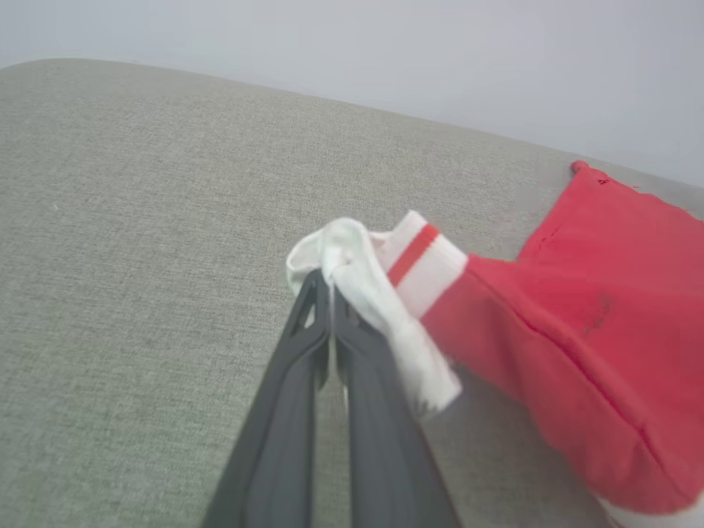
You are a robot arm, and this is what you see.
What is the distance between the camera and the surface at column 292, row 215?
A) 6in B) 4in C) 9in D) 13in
C) 9in

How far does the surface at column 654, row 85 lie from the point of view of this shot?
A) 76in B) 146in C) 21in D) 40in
C) 21in

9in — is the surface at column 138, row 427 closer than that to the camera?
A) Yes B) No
A) Yes

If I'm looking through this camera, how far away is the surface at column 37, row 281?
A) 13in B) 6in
B) 6in

